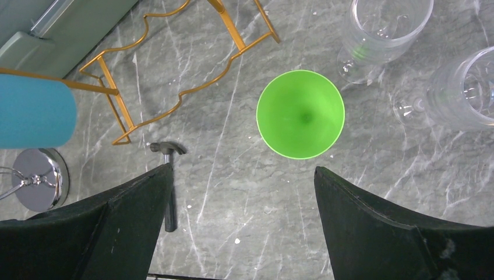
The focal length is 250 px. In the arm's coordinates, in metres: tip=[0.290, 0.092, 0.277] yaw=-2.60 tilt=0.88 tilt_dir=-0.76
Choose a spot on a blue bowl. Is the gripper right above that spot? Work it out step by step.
Blue bowl: at (35, 111)
Going straight down, the gripper lands at: (278, 155)
Gap right in the image ≈ -0.242 m
Gap up in the image ≈ 0.043 m
Image right, in the arm's axes = (cos(yaw), sin(yaw)) = (cos(-2.60), sin(-2.60)) = (-0.857, -0.516)
Image up, in the arm's axes = (-sin(yaw), cos(yaw)) = (0.516, -0.857)
Move = gap right · image right + gap up · image up = -0.242 · (-0.857, -0.516) + 0.043 · (0.516, -0.857) = (0.230, 0.088) m
Goal = tip + move = (0.290, 0.092) + (0.230, 0.088) = (0.520, 0.180) m
Distance to move = √(0.230² + 0.088²) = 0.246 m
Lined up (within 0.02 m)? 0.246 ≥ 0.02, so no
